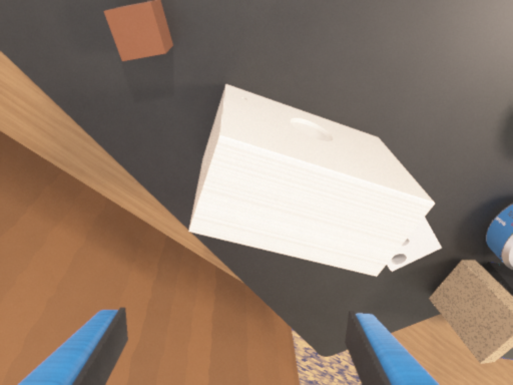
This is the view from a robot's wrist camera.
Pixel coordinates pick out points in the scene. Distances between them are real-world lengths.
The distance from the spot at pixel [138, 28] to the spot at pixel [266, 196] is 13.5 cm.
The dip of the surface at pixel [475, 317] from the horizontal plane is 78 deg.
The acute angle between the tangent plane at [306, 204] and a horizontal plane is 0 deg.
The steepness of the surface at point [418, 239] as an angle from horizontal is 0 deg.
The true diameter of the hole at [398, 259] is 1.7 cm.
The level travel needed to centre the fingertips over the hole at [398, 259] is 24.1 cm.
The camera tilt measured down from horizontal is 56 deg.
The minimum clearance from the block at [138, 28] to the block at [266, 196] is 4.8 cm.
